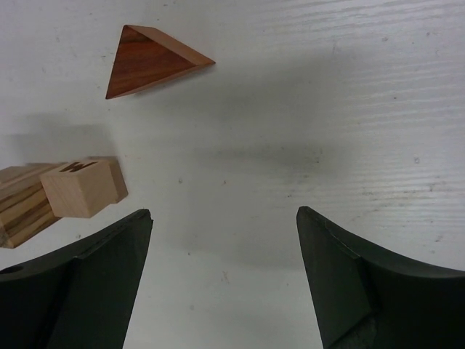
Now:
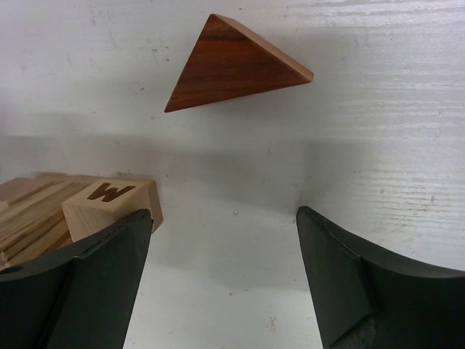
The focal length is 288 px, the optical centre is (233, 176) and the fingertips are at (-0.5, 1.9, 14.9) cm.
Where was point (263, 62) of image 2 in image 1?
[162, 54]
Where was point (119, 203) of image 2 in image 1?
[83, 173]
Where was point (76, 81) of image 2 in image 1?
[51, 86]
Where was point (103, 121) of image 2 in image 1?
[73, 116]
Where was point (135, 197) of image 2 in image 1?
[97, 169]
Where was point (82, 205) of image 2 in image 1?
[54, 175]
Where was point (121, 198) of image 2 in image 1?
[85, 169]
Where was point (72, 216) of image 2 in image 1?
[48, 185]
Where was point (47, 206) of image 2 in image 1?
[30, 179]
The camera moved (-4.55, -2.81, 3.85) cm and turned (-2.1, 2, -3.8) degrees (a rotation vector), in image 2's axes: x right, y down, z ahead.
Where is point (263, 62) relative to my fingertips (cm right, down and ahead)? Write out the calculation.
Same point in image 1: (162, 54)
Lens distortion: small
Corrected for the turn = (162, 54) rotated by (2.1, -2, 3.8) degrees = (159, 35)
Disparity in x = 159 − 263 = -104 px
Pixels from centre = 159 − 233 = -74 px
Depth = (focal length × move right − pixels from centre × move ahead) / disparity = (288 × (-4.55) − (-74) × 3.85) / (-104) = (-1310.4 − (-284.9)) / (-104) = -1025.5 / (-104) = 9.9 cm
Right of the camera = (x − centre x) × depth / focal length = (263 − 233) × 9.9 / 288 = 1.0 cm
Down from the camera = (y − centre y) × depth / focal length = (62 − 176) × 9.9 / 288 = -3.9 cm
Offset = (right, down, depth) − fingertips = (1.0, -3.9, 9.9) − (-0.5, 1.9, 14.9) = (1.5, -5.8, -5.0) cm
Between the fingers? no
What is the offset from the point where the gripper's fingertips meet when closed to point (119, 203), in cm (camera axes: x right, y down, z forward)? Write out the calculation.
Same point in image 1: (83, 173)
Lens distortion: small
Corrected for the turn = (83, 173) rotated by (2.1, -2, 3.8) degrees = (71, 152)
Disparity in y = 152 − 203 = -51 px
Pixels from centre = 152 − 176 = -24 px
Depth = (focal length × move down − pixels from centre × move ahead) / disparity = (288 × (-2.81) − (-24) × 3.85) / (-51) = (-809.28 − (-92.4)) / (-51) = -716.88 / (-51) = 14.1 cm
Right of the camera = (x − centre x) × depth / focal length = (119 − 233) × 14.1 / 288 = -5.6 cm
Down from the camera = (y − centre y) × depth / focal length = (203 − 176) × 14.1 / 288 = 1.3 cm
Offset = (right, down, depth) − fingertips = (-5.6, 1.3, 14.1) − (-0.5, 1.9, 14.9) = (-5.1, -0.6, -0.8) cm
Between the fingers? no
